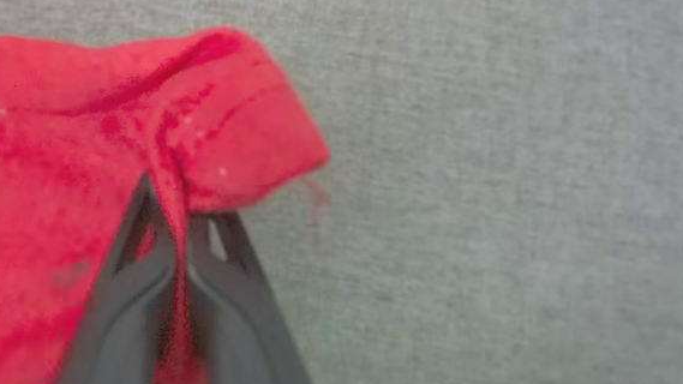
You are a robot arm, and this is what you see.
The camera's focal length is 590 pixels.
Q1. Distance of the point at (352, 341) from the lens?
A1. 0.151m

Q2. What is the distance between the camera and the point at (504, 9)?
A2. 0.175m

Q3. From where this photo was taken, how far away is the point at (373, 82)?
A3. 0.162m

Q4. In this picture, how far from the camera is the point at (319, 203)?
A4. 0.153m

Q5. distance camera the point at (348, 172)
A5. 0.156m

